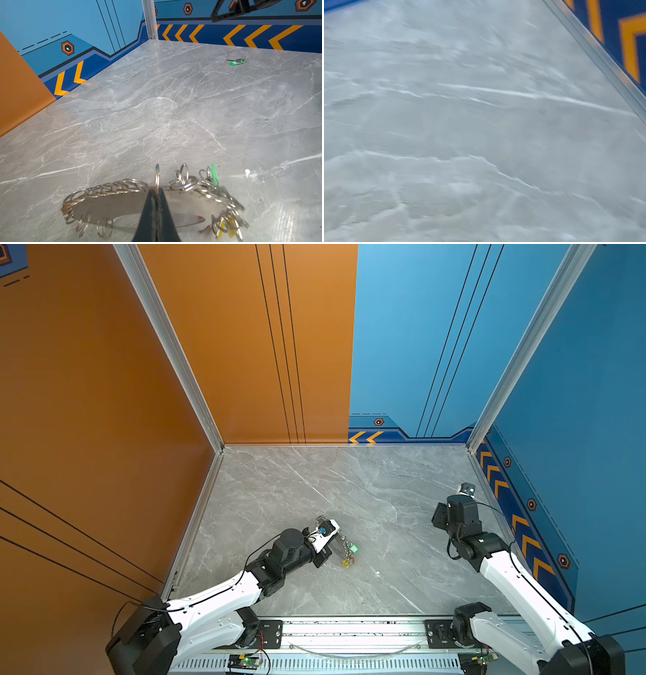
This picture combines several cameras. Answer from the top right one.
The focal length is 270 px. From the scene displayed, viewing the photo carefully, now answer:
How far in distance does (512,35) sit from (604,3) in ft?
0.457

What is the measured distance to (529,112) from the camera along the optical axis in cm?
32.4

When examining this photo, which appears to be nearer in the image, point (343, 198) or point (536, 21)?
point (343, 198)

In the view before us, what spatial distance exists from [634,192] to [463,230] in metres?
0.167

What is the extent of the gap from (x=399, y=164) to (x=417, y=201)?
0.149 ft

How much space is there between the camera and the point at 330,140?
29.8 centimetres

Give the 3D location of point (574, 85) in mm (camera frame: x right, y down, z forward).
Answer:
(102, -37, 346)

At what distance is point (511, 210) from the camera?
26.1 cm

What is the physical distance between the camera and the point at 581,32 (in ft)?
1.321

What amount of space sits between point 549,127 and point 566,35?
14.0cm

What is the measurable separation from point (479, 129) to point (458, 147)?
1.22 inches

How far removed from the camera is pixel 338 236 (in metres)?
0.240

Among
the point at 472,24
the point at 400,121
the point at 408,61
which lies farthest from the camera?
the point at 472,24

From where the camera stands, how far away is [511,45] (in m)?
0.382

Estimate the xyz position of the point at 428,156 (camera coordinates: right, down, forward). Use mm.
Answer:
(-63, 37, 290)

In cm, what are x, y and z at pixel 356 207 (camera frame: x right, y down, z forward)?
(-13.2, 8.2, 25.7)

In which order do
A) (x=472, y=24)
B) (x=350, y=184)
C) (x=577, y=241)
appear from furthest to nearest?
(x=472, y=24) → (x=350, y=184) → (x=577, y=241)

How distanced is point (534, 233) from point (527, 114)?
12.7 cm

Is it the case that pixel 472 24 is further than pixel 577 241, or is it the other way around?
pixel 472 24

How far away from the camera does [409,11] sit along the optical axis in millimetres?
423

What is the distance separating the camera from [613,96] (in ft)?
1.107

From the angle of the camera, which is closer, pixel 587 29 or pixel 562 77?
pixel 562 77

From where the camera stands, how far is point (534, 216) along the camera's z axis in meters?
0.259
